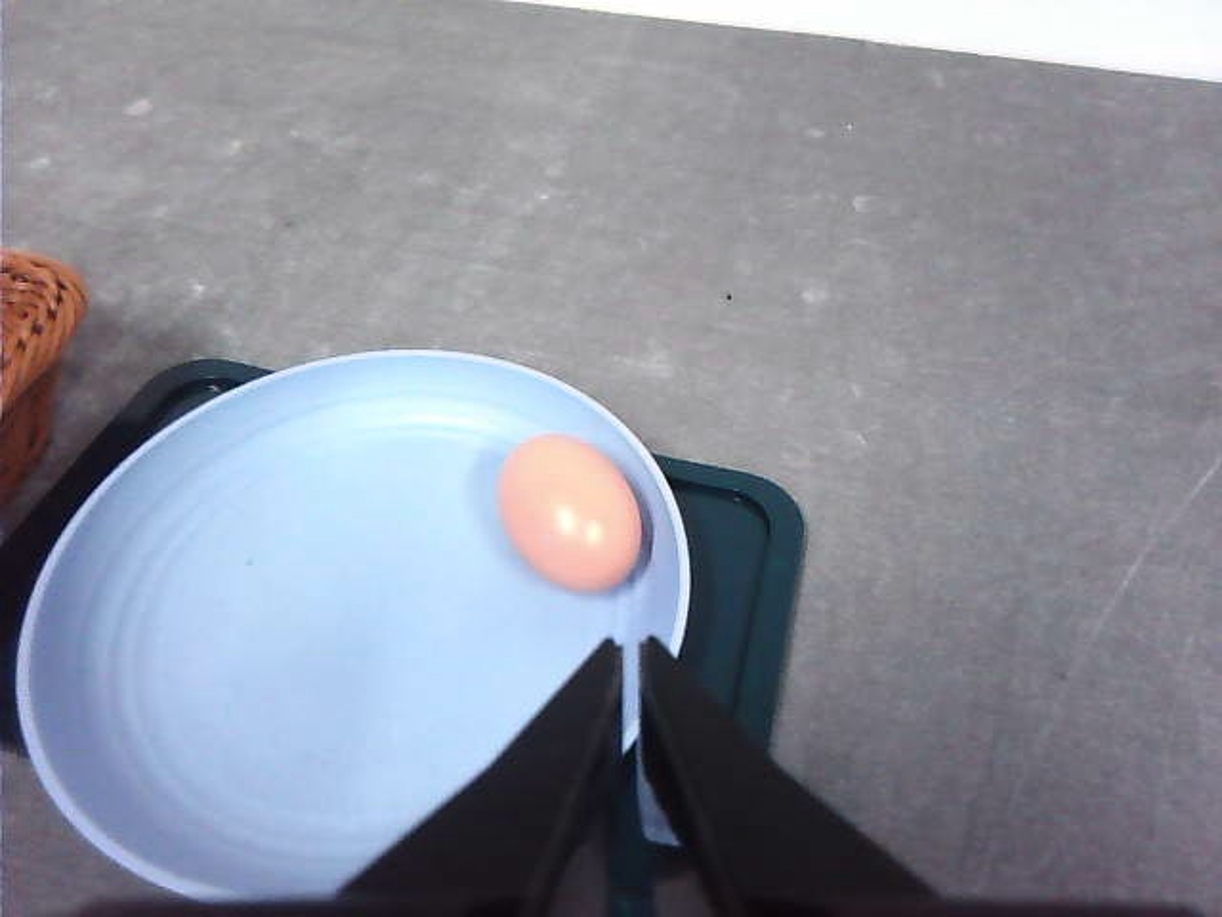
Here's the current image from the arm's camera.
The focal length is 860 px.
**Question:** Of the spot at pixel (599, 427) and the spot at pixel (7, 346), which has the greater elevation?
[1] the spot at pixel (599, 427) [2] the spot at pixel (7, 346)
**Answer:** 2

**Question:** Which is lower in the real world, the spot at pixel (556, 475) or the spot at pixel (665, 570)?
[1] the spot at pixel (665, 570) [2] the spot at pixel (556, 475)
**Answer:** 1

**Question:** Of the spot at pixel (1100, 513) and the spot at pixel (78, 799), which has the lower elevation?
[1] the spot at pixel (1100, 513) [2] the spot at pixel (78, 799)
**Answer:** 1

